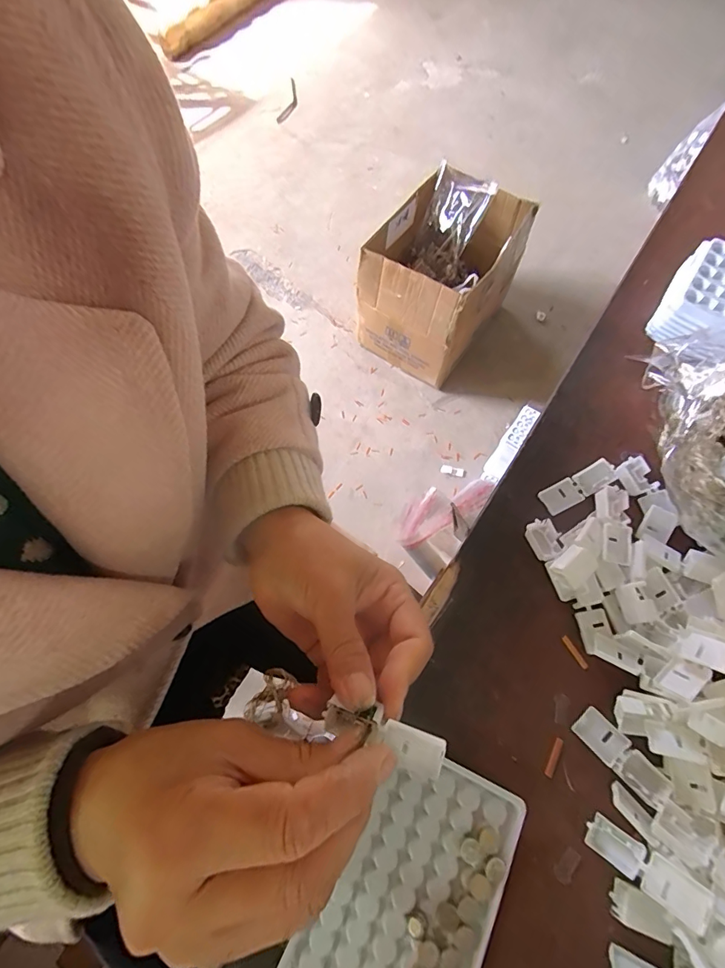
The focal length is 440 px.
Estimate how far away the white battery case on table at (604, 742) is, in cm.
26.6
